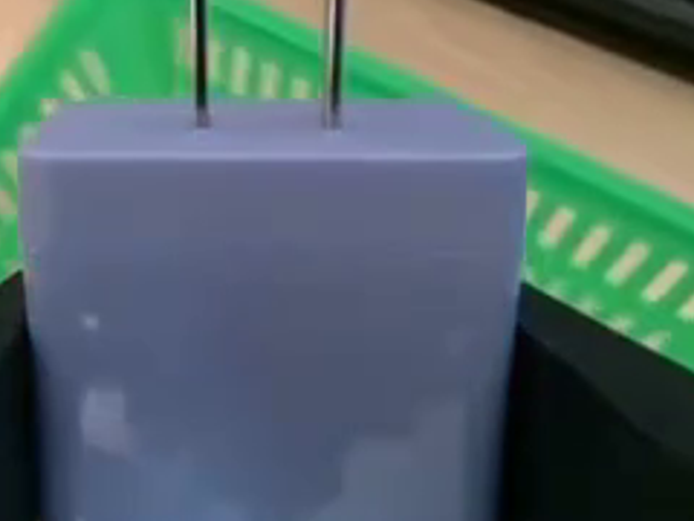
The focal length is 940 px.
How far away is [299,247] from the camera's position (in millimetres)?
83

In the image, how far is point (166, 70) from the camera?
0.200m

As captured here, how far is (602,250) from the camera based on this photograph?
0.181 meters

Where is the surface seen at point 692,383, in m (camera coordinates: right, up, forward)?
(0.027, -0.009, 0.083)

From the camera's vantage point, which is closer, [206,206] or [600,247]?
[206,206]

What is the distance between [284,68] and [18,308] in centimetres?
10.9

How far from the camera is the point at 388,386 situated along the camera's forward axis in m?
0.089

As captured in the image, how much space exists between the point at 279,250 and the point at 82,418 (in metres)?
0.024

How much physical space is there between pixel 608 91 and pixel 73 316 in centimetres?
19.4

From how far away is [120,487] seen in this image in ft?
0.289

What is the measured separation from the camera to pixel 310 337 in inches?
3.39

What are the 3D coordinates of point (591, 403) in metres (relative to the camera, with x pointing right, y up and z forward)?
(0.019, -0.011, 0.082)

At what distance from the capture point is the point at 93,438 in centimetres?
8.6

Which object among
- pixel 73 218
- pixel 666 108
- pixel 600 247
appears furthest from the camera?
pixel 666 108

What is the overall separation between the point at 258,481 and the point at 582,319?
3.5cm

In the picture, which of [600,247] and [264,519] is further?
[600,247]

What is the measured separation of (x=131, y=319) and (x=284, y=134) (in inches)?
0.87

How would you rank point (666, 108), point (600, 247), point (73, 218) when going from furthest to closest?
point (666, 108)
point (600, 247)
point (73, 218)

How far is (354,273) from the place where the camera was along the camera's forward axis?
0.279 feet

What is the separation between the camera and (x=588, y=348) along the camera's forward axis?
0.292 ft

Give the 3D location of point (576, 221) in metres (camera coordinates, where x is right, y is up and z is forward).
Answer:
(0.040, 0.008, 0.180)

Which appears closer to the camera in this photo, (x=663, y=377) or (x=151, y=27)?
(x=663, y=377)

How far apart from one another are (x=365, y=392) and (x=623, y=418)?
0.022 meters
